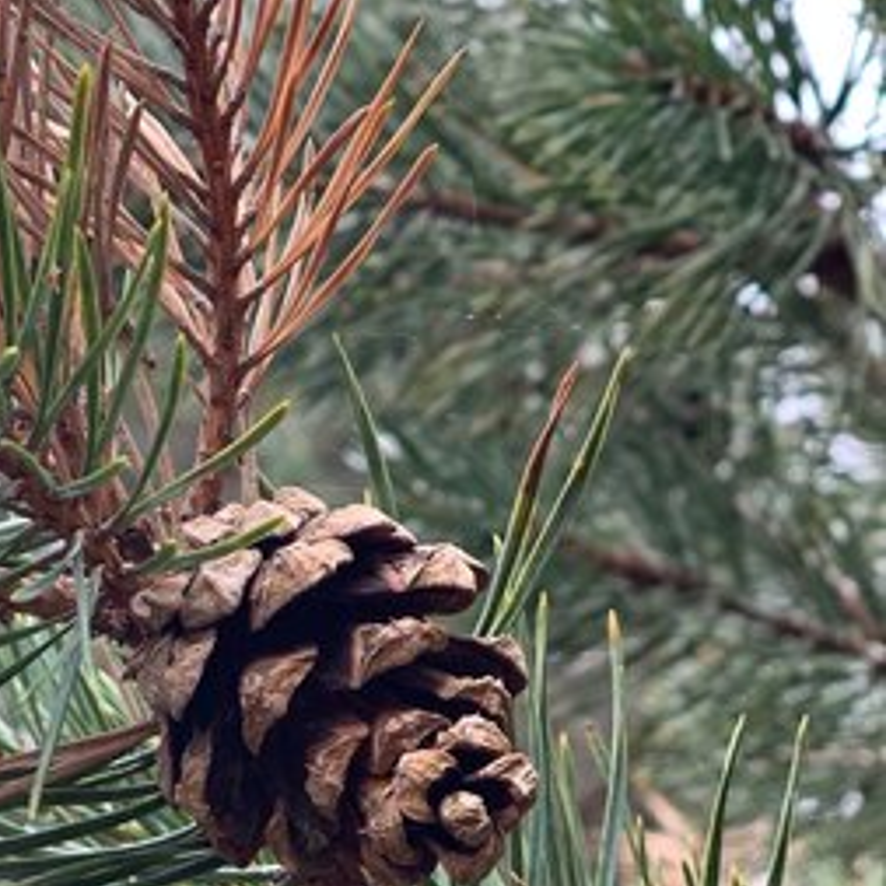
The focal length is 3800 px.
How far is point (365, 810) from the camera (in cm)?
36.2
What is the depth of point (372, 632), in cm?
36.6
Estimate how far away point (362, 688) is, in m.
0.366
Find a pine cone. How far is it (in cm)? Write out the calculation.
Location: (330, 695)
Edges: (183, 541), (499, 856)
Apparent span = √((499 - 183)² + (856 - 541)²) = 446 px
Actual span ≈ 4.3 cm
Distance from the camera = focal length · actual span / apparent span = 3800 · 4.3 / 446 = 36.6 cm
